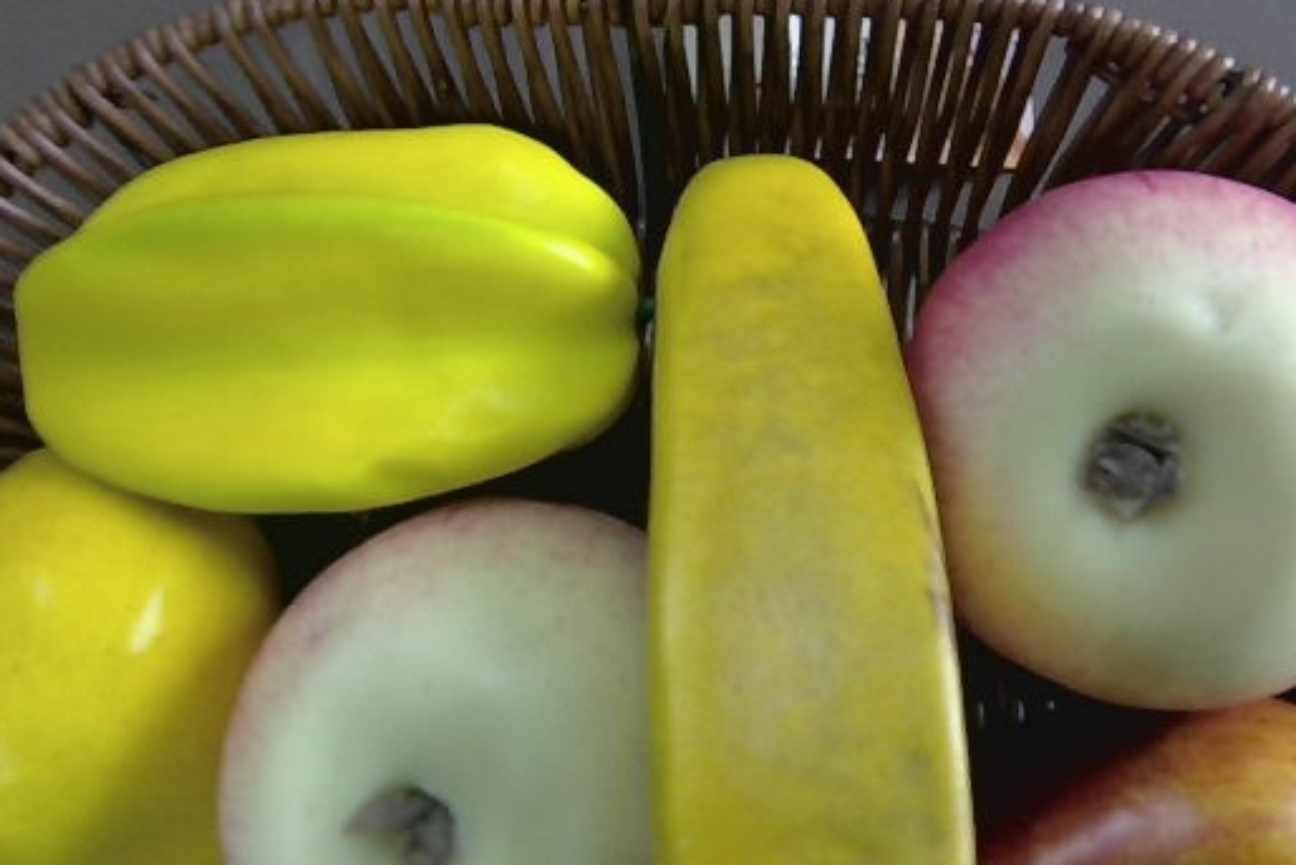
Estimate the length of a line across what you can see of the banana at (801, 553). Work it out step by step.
True size ≈ 3.3 cm
Edges: (650, 555), (940, 552)
Size in the image = √((940 - 650)² + (555 - 552)²) = 290 px
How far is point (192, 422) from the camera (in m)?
0.173
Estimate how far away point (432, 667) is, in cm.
14.6
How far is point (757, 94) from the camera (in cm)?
21.5
